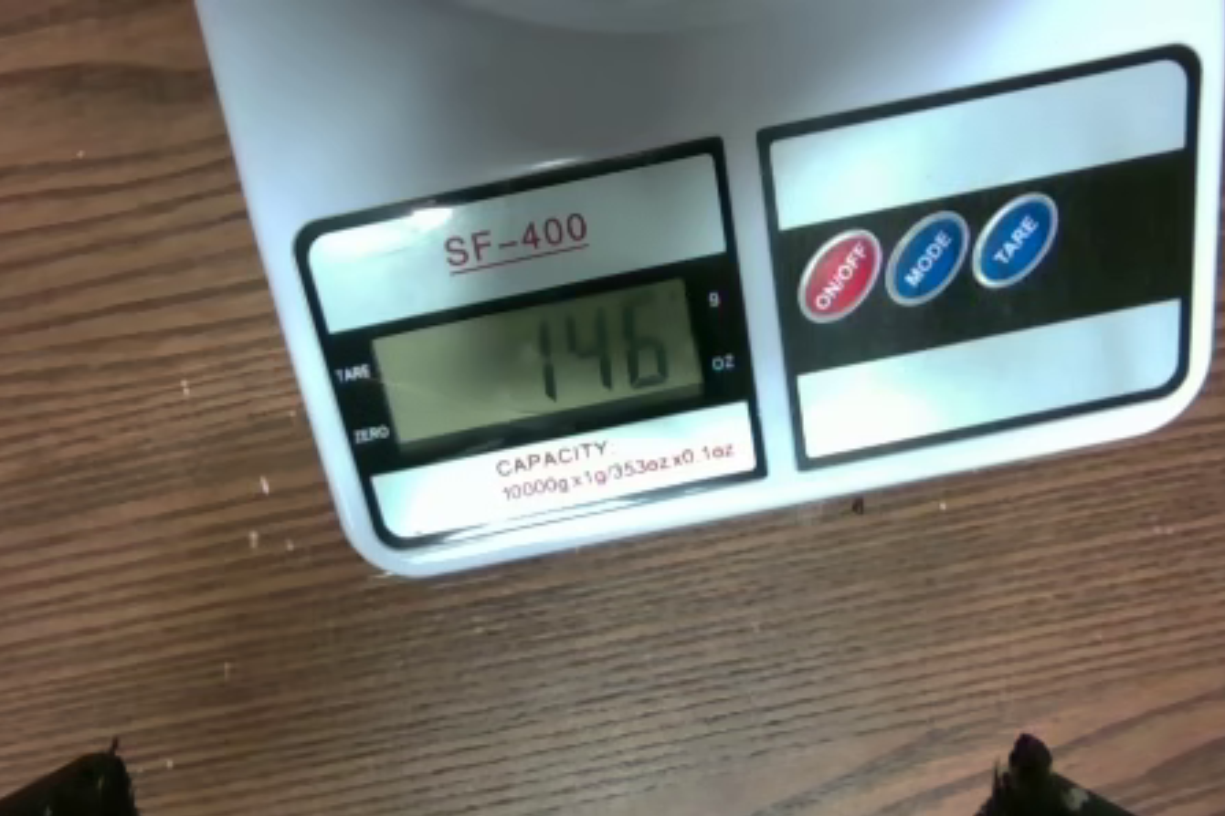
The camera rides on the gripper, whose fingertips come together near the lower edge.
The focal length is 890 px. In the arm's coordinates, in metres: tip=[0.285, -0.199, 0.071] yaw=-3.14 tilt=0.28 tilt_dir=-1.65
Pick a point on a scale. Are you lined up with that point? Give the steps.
Scale: at (724, 258)
Spot straight below the gripper: (563, 594)
Gap right in the picture ~ 0.025 m
Gap up in the picture ~ 0.063 m
Picture right, in the arm's axes = (cos(yaw), sin(yaw)) = (cos(-3.14), sin(-3.14)) = (-1.000, -0.002)
Picture up, in the arm's axes = (-sin(yaw), cos(yaw)) = (0.002, -1.000)
Move = gap right * picture right + gap up * picture up = 0.025 * (-1.000, -0.002) + 0.063 * (0.002, -1.000) = (-0.025, -0.063) m
New position = tip + move = (0.285, -0.199) + (-0.025, -0.063) = (0.260, -0.262) m
Length of the move = sqrt((-0.025)**2 + (-0.063)**2) = 0.068 m
Lined up (within 0.02 m)? 0.068 >= 0.02, so no
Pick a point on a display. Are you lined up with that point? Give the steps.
Display: at (596, 351)
Spot straight below the gripper: (563, 594)
Gap right in the picture ~ 0.005 m
Gap up in the picture ~ 0.048 m
Picture right, in the arm's axes = (cos(yaw), sin(yaw)) = (cos(-3.14), sin(-3.14)) = (-1.000, -0.002)
Picture up, in the arm's axes = (-sin(yaw), cos(yaw)) = (0.002, -1.000)
Move = gap right * picture right + gap up * picture up = 0.005 * (-1.000, -0.002) + 0.048 * (0.002, -1.000) = (-0.005, -0.048) m
New position = tip + move = (0.285, -0.199) + (-0.005, -0.048) = (0.280, -0.247) m
Length of the move = sqrt((-0.005)**2 + (-0.048)**2) = 0.048 m
Lined up (within 0.02 m)? 0.048 >= 0.02, so no
